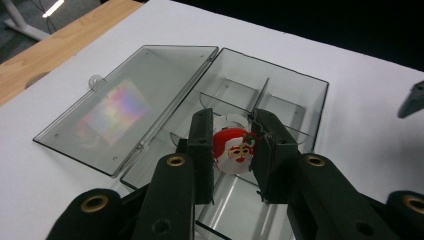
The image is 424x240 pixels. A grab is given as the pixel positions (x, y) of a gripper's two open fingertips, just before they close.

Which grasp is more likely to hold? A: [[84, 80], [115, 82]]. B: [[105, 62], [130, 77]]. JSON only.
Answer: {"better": "A", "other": "misses"}

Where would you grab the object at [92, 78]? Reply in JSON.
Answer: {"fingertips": [[92, 73], [103, 95]]}

